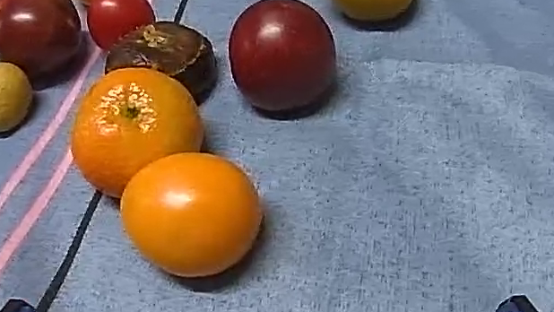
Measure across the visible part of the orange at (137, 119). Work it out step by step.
Physical span ≈ 4.2 cm
Endpoints: (74, 158), (187, 90)
Span in the image = √((187 − 74)² + (158 − 90)²) = 132 px
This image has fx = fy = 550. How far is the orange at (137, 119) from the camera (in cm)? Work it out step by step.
Distance from the camera = focal length × physical span / span in the image = 550 × 4.2 / 132 = 17.5 cm
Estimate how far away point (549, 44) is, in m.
0.203
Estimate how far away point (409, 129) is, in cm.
18.5
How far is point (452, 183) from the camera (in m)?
0.168
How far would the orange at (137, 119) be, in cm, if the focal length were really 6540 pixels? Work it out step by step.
Distance from the camera = focal length × physical span / span in the image = 6540 × 4.2 / 132 = 208.1 cm
